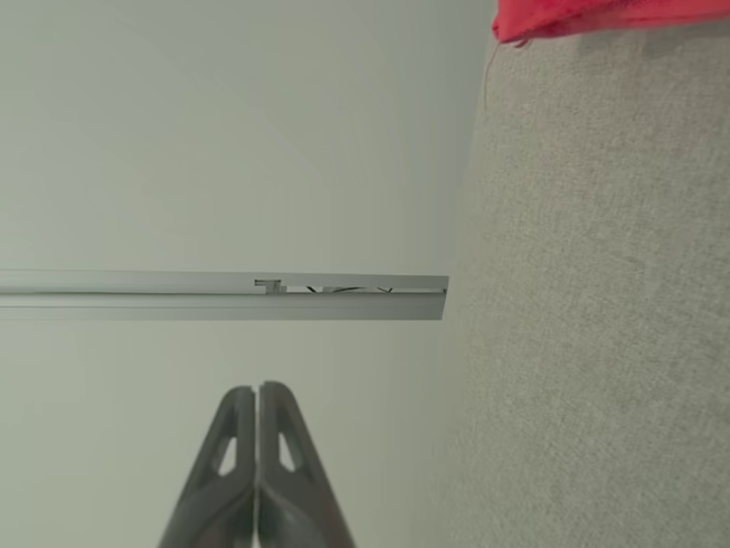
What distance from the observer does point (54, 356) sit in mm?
711

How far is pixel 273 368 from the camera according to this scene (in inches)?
29.85

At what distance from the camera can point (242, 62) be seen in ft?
2.17

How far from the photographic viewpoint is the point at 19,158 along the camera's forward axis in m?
0.64

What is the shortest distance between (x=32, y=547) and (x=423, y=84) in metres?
0.91

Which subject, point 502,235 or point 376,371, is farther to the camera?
point 376,371

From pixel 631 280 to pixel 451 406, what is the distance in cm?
17.7

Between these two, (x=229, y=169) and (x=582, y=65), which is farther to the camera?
(x=229, y=169)

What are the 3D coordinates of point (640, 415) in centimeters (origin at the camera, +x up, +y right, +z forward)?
(-4.9, 9.2, 20.4)

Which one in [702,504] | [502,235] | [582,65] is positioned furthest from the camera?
[502,235]

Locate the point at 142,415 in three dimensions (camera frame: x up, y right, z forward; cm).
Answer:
(-20.6, -32.5, 75.3)

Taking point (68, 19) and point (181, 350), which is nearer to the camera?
point (68, 19)

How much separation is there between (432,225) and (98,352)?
0.48 meters

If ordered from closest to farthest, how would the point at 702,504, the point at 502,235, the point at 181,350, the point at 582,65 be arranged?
the point at 702,504 → the point at 582,65 → the point at 502,235 → the point at 181,350

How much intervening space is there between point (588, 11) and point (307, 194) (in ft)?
1.71

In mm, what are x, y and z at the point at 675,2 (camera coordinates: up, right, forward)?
(74, 84, 179)

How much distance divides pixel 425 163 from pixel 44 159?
0.47 m

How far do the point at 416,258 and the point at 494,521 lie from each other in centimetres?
48.9

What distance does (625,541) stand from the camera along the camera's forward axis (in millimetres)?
200

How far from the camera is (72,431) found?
742mm

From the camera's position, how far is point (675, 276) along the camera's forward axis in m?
0.20

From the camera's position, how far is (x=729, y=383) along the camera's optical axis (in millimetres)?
175

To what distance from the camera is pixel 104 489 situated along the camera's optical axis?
774mm
